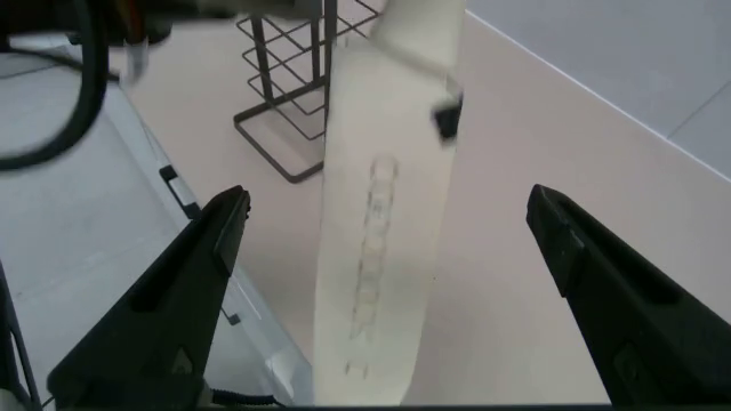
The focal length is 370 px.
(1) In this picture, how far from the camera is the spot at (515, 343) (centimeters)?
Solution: 30.1 centimeters
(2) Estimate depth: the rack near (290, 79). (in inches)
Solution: 17.7 inches
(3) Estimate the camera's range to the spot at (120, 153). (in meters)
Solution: 1.255 meters
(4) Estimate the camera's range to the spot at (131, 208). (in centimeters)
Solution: 115.9 centimeters
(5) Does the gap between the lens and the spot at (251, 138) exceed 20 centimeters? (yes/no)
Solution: Yes
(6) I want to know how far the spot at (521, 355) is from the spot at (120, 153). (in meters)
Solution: 1.384 meters
